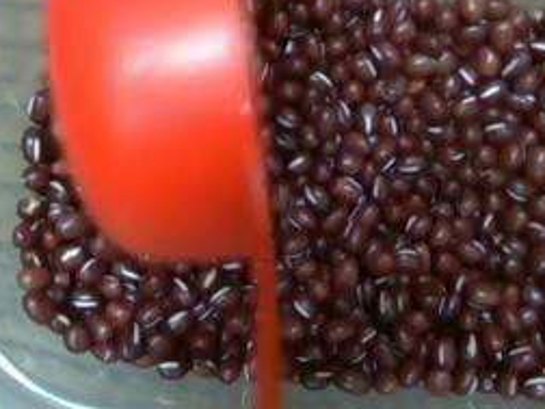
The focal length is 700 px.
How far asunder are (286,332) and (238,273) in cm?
1.7

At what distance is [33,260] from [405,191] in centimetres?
8.4

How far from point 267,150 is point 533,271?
0.067 metres

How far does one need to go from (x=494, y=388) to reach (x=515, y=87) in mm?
68

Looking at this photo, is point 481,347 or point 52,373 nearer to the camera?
point 481,347

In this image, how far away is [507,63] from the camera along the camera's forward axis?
0.529ft

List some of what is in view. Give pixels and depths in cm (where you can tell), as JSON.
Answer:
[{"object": "scoop", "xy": [150, 96]}, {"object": "beans", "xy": [476, 208], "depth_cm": 16.7}]

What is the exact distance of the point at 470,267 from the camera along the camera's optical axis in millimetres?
165

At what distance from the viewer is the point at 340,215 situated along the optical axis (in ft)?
0.520

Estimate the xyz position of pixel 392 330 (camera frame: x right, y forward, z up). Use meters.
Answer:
(0.027, 0.156, -0.028)

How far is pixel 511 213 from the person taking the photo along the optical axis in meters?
0.166

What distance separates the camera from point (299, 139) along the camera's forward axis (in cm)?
15.9

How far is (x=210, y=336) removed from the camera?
0.149m

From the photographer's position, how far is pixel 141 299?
148mm

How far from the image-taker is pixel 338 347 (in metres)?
0.153

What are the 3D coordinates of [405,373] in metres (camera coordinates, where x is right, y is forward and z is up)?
(0.029, 0.153, -0.037)

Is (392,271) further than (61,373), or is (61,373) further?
(61,373)
